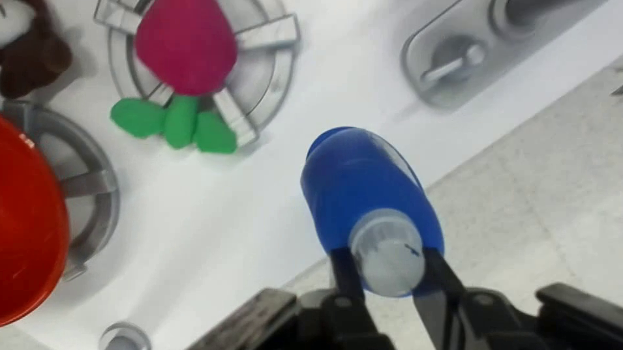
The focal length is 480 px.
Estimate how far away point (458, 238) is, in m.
0.810
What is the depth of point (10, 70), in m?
0.328
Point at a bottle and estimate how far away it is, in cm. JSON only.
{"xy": [373, 215], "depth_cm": 16.8}
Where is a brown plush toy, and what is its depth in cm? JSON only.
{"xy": [25, 47], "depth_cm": 32.3}
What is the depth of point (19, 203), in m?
0.361
